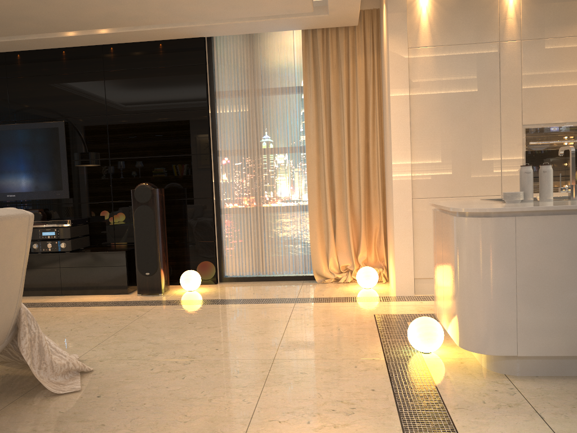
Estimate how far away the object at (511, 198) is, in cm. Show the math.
Edge pixels: (502, 198), (523, 196)
Actual size ≈ 11.9 cm
Size in the image = √((523 - 502)² + (198 - 196)²) = 21 px
Focal length ≈ 500 px
Depth = focal length · actual size / size in the image = 500 · 11.9 / 21 = 283.3 cm
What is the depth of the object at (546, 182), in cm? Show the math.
Edge pixels: (546, 162), (546, 201)
Actual size ≈ 22.1 cm
Size in the image = 201 - 162 = 39 px
Depth = focal length · actual size / size in the image = 500 · 22.1 / 39 = 283.3 cm
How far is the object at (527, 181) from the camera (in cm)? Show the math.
Edge pixels: (526, 164), (526, 202)
Actual size ≈ 21.8 cm
Size in the image = 202 - 164 = 38 px
Depth = focal length · actual size / size in the image = 500 · 21.8 / 38 = 286.8 cm
